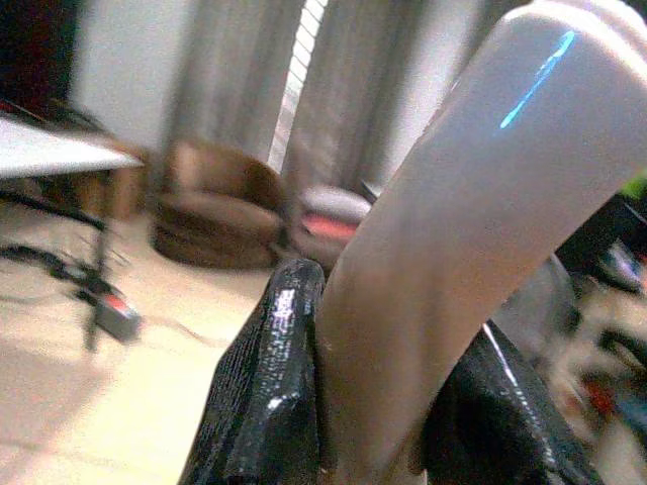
The range from the camera to the point at [316, 381] is 2.5 inches.
The distance separating the point at [318, 409] and the point at [316, 381] is roughly 0.2 inches.
The camera sees the point at [318, 409] at a depth of 2.6 inches.
The z-distance from the camera to the point at [393, 431] is 2.4 inches.
Along the camera's viewing axis, the point at [261, 354] is 2.3 inches out.
The camera's distance to the point at [316, 467] comes out to 2.5 inches.
The camera sees the point at [325, 375] at a depth of 2.5 inches.
